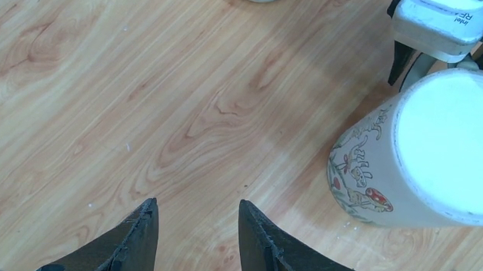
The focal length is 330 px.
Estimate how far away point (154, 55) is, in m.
0.334
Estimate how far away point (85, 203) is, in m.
0.307
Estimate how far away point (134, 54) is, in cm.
33.5
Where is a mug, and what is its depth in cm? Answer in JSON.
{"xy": [424, 170], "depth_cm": 19.9}
